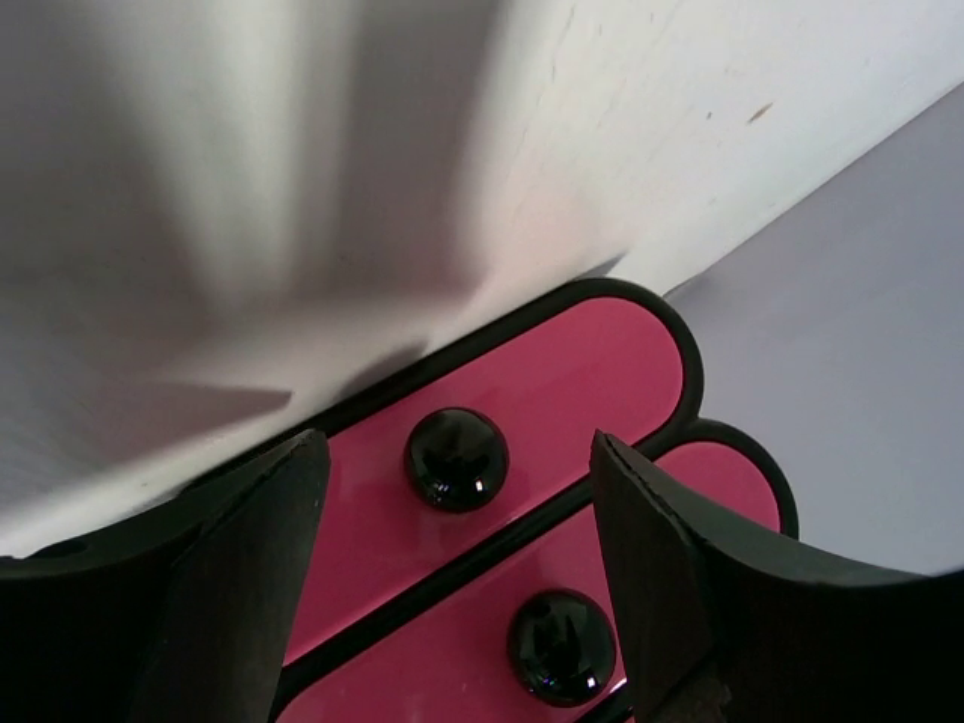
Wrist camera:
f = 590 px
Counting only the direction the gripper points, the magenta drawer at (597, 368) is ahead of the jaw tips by 44 millimetres.
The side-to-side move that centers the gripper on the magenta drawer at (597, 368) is 44 millimetres to the right.
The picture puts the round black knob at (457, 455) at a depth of 164 millimetres.
